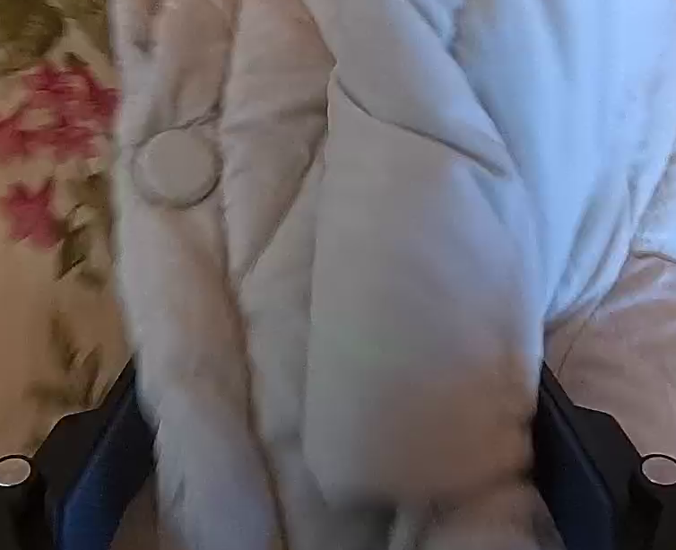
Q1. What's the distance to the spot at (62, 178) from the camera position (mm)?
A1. 140

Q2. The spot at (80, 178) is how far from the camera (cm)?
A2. 14.5

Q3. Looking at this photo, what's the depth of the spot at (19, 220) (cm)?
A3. 12.6

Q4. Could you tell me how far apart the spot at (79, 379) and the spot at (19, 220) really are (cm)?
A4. 4.4

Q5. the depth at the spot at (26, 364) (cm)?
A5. 11.2

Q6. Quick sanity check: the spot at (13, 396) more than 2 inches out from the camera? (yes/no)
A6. Yes

